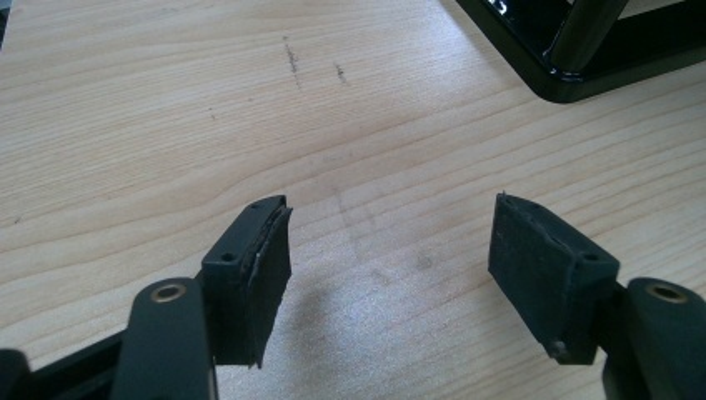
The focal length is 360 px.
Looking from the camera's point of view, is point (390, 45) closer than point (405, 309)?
No

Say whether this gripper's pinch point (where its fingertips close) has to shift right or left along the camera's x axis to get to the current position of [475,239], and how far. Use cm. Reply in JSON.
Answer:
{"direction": "right", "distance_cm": 3.5}

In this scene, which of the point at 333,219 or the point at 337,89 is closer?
the point at 333,219

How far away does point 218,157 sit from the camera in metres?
0.15

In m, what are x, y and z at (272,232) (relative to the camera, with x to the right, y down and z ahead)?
(-0.018, 0.007, 0.081)

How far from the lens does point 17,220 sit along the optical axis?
0.14 m

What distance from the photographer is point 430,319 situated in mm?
117

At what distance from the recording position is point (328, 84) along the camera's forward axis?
0.17 meters

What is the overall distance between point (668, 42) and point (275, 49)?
18.2 cm

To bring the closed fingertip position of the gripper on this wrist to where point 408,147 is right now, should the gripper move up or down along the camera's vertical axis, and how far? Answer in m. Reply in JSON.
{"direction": "up", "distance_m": 0.030}

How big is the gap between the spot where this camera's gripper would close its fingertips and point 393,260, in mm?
21

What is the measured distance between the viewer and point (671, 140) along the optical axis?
0.482ft

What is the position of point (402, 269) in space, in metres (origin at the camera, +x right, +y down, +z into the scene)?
(0.017, 0.024, 0.126)

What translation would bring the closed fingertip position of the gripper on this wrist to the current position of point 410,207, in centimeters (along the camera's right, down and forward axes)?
(1.2, -0.5, 2.5)

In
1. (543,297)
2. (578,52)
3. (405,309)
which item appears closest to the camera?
(543,297)

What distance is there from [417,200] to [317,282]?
49mm

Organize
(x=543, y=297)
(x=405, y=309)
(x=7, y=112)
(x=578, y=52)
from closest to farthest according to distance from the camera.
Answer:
(x=543, y=297), (x=405, y=309), (x=578, y=52), (x=7, y=112)

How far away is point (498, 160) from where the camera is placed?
14.7cm

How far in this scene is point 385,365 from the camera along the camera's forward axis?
0.365ft

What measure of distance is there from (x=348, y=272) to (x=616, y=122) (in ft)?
0.43

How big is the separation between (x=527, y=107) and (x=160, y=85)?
17.4 centimetres

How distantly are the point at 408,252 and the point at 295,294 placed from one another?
0.138ft

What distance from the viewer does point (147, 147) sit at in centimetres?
15.9

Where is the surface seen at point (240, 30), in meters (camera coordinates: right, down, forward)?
(-0.062, -0.093, 0.197)

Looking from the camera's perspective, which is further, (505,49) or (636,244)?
(505,49)

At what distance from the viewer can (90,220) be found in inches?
5.59

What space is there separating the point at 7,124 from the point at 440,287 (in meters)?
0.21
